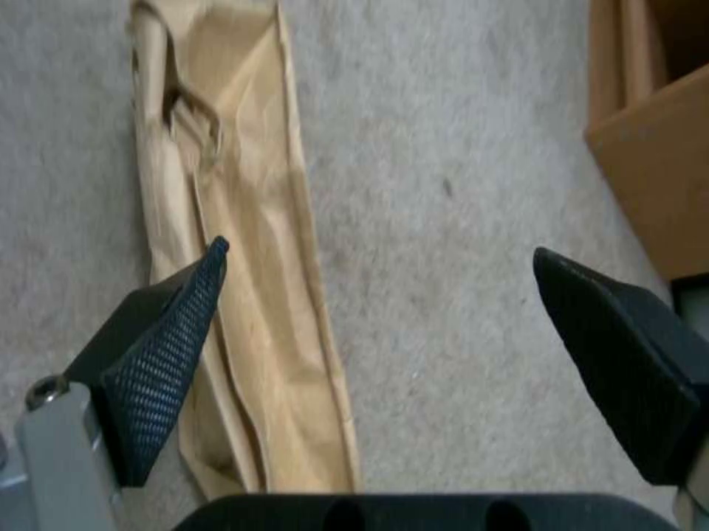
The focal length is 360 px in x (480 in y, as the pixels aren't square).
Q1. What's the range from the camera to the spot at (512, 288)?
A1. 348 mm

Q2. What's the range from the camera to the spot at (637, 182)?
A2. 550 mm

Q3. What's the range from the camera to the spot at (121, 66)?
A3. 183 mm

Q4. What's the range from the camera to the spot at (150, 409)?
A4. 78 mm

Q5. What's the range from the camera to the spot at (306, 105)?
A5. 242 mm

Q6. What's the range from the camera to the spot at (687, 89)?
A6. 453 mm

